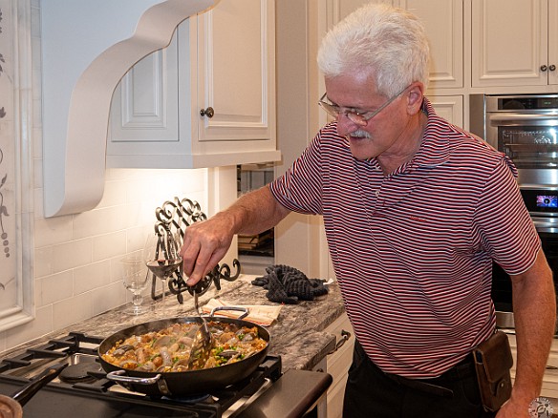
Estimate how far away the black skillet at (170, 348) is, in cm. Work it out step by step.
Endpoints: (98, 354), (267, 354)
Real size ~ 34.4 cm
Apparent size = 267 - 98 = 169 px
Focal length ~ 700 px
Distance from the camera = focal length * real size / apparent size = 700 * 34.4 / 169 = 142.5 cm
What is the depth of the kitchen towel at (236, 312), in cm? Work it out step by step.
Endpoints: (201, 308), (279, 315)
Real size ~ 24.9 cm
Apparent size = sqrt((279 - 201)**2 + (315 - 308)**2) = 78 px
Distance from the camera = focal length * real size / apparent size = 700 * 24.9 / 78 = 223.5 cm
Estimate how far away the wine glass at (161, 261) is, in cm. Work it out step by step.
Endpoints: (168, 227), (151, 298)
Real size ~ 24.9 cm
Apparent size = sqrt((168 - 151)**2 + (298 - 227)**2) = 73 px
Distance from the camera = focal length * real size / apparent size = 700 * 24.9 / 73 = 238.8 cm
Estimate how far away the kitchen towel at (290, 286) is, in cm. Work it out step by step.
Endpoints: (255, 278), (325, 295)
Real size ~ 25.5 cm
Apparent size = sqrt((325 - 255)**2 + (295 - 278)**2) = 72 px
Distance from the camera = focal length * real size / apparent size = 700 * 25.5 / 72 = 247.9 cm
